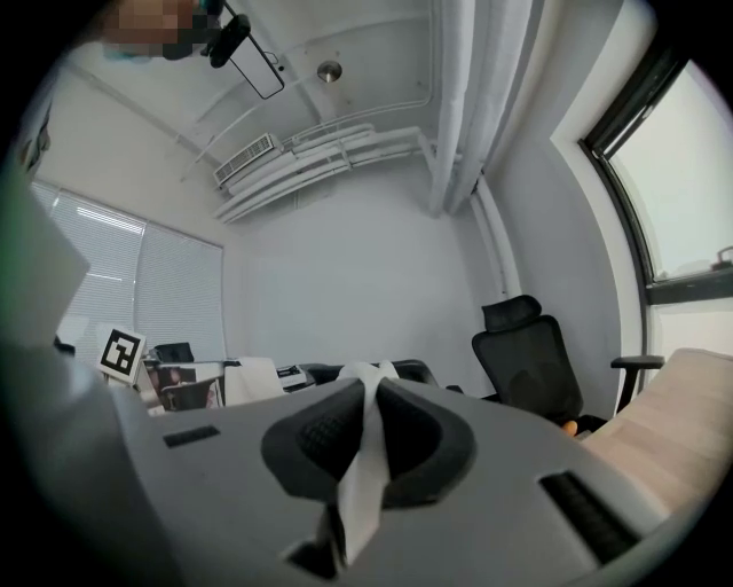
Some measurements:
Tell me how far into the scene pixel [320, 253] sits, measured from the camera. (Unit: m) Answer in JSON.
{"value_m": 1.98}
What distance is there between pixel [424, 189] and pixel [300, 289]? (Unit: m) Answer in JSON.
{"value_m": 1.88}
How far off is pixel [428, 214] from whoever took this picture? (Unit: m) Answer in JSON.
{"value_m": 1.77}
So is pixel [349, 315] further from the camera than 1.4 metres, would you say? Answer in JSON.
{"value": true}
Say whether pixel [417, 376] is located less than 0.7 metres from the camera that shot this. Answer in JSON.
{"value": true}
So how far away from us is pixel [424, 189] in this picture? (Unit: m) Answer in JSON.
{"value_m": 1.82}
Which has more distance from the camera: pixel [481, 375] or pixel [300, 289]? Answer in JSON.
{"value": "pixel [300, 289]"}
